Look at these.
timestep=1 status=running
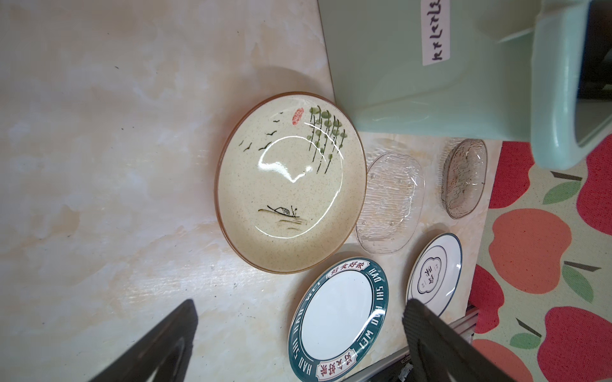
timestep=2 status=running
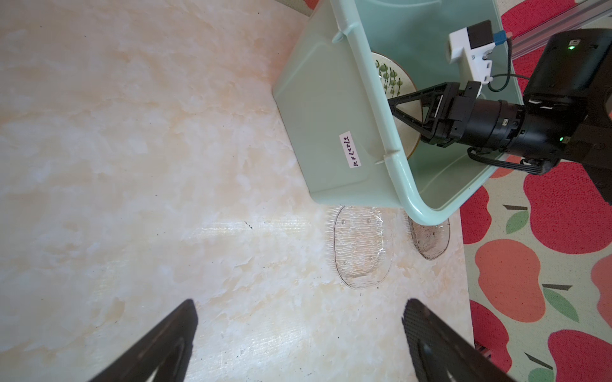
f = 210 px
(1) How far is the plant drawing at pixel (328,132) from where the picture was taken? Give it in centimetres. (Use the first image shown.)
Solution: 25.3
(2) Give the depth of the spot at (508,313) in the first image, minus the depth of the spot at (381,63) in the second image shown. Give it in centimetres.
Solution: 21.7
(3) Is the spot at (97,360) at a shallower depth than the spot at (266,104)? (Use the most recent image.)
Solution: Yes
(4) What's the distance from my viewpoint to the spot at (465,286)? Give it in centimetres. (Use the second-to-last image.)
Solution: 53.0
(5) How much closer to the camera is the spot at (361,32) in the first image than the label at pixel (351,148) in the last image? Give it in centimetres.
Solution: 4.2
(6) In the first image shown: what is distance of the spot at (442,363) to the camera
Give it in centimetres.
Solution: 7.1
